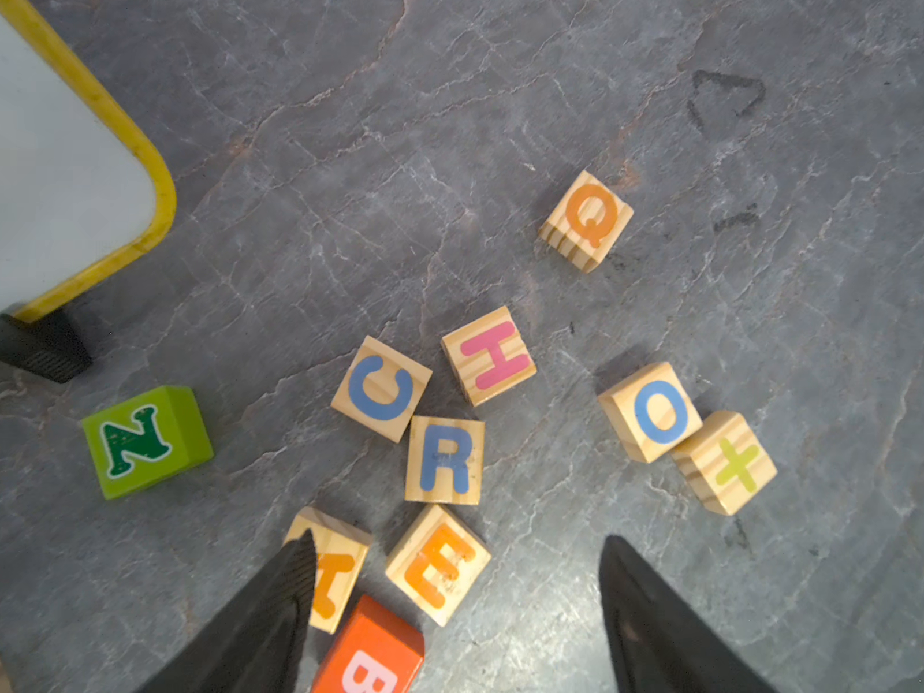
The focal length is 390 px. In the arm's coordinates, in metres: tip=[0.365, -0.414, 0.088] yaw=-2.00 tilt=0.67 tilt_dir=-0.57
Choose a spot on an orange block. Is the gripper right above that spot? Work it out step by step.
Orange block: pixel (375, 658)
Going straight down, the gripper lands at: (428, 513)
Error right in the picture ≈ -0.019 m
Error up in the picture ≈ -0.045 m
Picture right, in the arm's axes = (cos(yaw), sin(yaw)) = (cos(-2.00), sin(-2.00)) = (-0.416, -0.909)
Picture up, in the arm's axes = (-sin(yaw), cos(yaw)) = (0.909, -0.416)
Move = error right × picture right + error up × picture up = -0.019 × (-0.416, -0.909) + (-0.045) × (0.909, -0.416) = (-0.033, 0.036) m
New position = tip + move = (0.365, -0.414) + (-0.033, 0.036) = (0.332, -0.378) m
Distance to move = √((-0.033)² + 0.036²) = 0.049 m
Lined up (within 0.02 m)? 0.049 ≥ 0.02, so no
